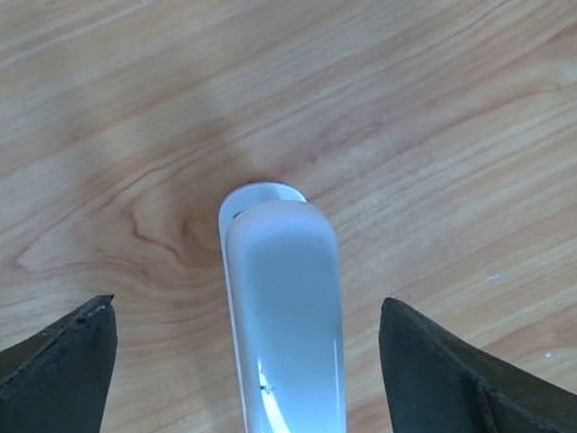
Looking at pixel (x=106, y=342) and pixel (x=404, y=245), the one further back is pixel (x=404, y=245).
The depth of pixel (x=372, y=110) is 18.6 cm.
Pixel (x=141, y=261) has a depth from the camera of 18.1 cm.
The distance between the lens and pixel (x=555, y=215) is 20.4 cm.
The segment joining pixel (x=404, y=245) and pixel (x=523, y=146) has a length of 5.3 cm.
